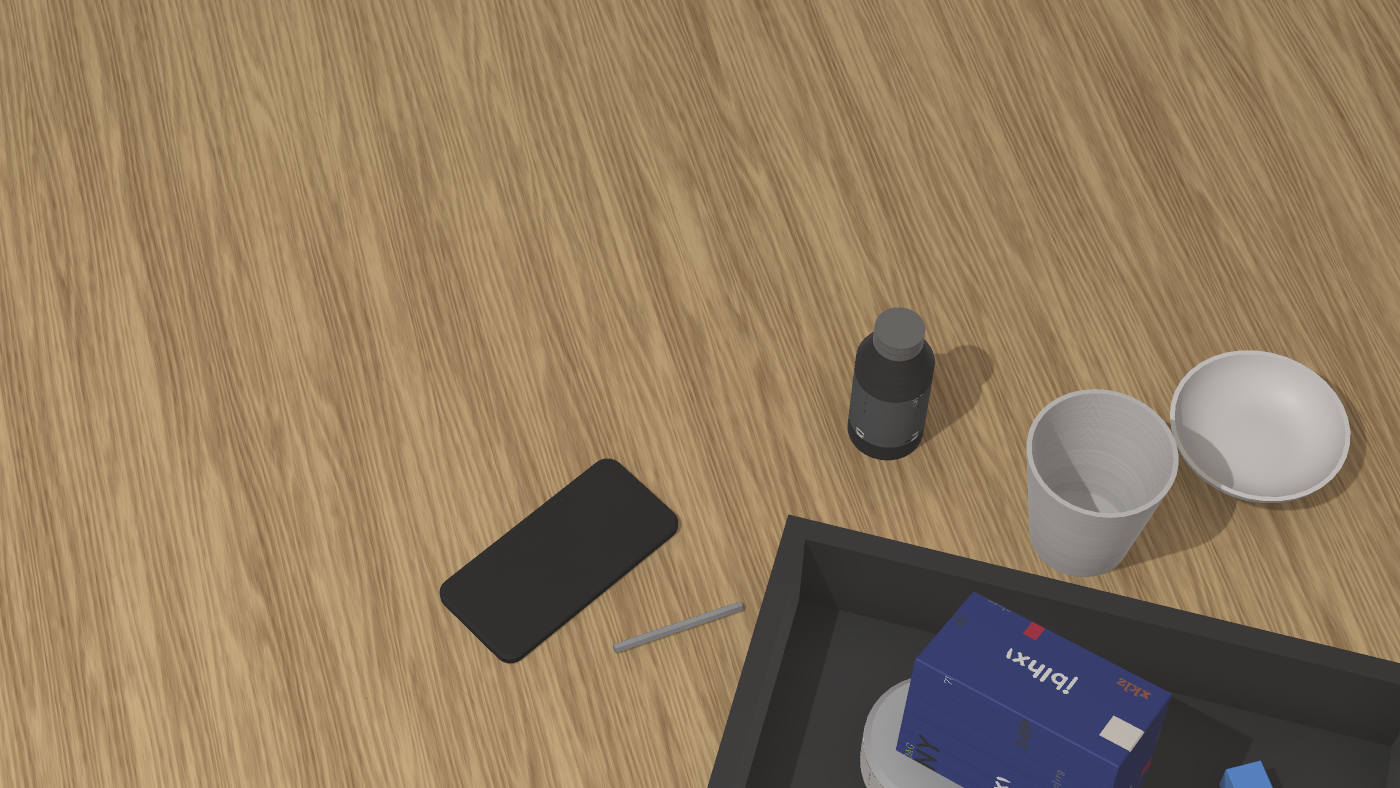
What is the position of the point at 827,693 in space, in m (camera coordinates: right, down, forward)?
(0.074, 0.175, 1.434)

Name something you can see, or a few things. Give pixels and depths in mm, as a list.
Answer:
- box (1026,708): 1289 mm
- bottle (891,386): 1462 mm

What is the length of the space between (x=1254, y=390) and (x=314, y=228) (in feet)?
2.024

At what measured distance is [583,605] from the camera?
1.461 meters

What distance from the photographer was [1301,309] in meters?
1.596

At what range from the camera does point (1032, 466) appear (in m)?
1.417

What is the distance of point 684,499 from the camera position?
1.509 metres

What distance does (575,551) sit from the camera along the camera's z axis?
4.850 ft

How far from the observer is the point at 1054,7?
1738 mm

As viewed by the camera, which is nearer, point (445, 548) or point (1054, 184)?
point (445, 548)

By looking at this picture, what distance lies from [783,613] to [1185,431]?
1.020 ft

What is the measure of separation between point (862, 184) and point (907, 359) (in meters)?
0.230

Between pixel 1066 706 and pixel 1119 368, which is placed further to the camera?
pixel 1119 368

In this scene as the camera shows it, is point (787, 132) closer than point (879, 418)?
No

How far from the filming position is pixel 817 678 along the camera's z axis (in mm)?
1440

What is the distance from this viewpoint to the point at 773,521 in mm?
1502

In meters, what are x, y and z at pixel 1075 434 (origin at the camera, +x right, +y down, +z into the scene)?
(0.225, 0.024, 1.472)

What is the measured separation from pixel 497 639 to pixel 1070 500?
14.20 inches
